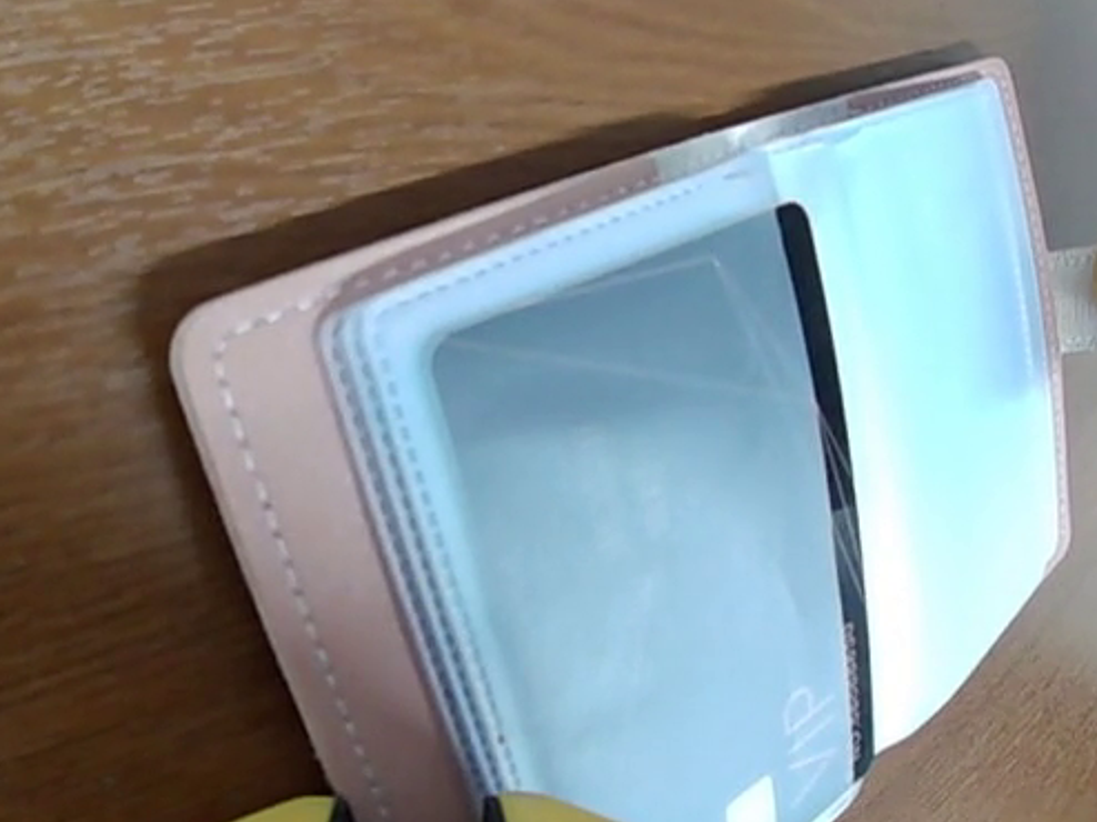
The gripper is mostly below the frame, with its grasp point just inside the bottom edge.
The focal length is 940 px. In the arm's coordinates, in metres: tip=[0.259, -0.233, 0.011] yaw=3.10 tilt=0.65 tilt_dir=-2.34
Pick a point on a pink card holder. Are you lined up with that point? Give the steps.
Pink card holder: at (249, 478)
Where the gripper would land if lowered straight down: (453, 811)
Error right in the image ≈ -0.021 m
Error up in the image ≈ 0.037 m
Image right, in the arm's axes = (cos(yaw), sin(yaw)) = (cos(3.10), sin(3.10)) = (-0.999, 0.042)
Image up, in the arm's axes = (-sin(yaw), cos(yaw)) = (-0.042, -0.999)
Move = error right × image right + error up × image up = -0.021 × (-0.999, 0.042) + 0.037 × (-0.042, -0.999) = (0.019, -0.038) m
Target = tip + move = (0.259, -0.233) + (0.019, -0.038) = (0.278, -0.271) m
Length of the move = √(0.019² + (-0.038)²) = 0.042 m
Lined up (within 0.02 m)? 0.042 ≥ 0.02, so no
